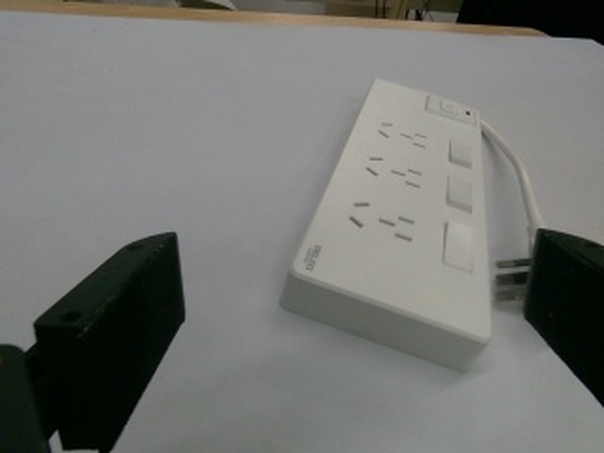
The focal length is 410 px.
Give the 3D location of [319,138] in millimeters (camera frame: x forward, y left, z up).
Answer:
(283, -13, 61)

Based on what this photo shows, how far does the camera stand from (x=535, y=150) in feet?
1.08

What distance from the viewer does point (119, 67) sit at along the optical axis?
1.001ft

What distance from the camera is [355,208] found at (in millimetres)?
198

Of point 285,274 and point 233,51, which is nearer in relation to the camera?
point 285,274

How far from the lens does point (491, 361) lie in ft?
0.58

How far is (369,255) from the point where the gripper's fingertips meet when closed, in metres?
0.07

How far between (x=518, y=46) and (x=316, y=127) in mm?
414

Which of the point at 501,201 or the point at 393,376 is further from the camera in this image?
the point at 501,201

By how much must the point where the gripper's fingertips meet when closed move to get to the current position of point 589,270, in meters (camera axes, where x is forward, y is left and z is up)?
(-0.034, -0.044, -0.002)

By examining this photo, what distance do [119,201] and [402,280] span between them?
0.14m

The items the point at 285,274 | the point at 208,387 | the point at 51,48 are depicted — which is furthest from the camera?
the point at 51,48

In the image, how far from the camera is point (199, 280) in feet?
0.60

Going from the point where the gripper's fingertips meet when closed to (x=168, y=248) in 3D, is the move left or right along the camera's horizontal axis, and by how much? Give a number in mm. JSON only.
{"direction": "left", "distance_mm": 41}

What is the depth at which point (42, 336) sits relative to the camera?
0.204 ft

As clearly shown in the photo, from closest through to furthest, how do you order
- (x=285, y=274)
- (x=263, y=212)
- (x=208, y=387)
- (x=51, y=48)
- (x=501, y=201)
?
(x=208, y=387) < (x=285, y=274) < (x=263, y=212) < (x=501, y=201) < (x=51, y=48)

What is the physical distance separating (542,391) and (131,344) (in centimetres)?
17.1

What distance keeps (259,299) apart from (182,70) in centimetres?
21.9

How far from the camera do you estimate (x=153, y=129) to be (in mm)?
257

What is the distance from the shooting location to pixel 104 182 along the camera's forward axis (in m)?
0.21

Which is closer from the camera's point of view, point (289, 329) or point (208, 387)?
point (208, 387)

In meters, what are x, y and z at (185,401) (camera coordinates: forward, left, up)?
(0.144, 0.041, -0.062)

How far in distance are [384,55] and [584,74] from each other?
0.935ft

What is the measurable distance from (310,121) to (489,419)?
217 millimetres

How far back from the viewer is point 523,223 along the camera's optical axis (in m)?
0.25

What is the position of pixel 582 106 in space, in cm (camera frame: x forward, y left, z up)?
(42.3, -29.6, 12.7)

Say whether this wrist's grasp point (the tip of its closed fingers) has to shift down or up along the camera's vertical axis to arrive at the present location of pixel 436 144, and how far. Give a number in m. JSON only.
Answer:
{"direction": "up", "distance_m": 0.058}
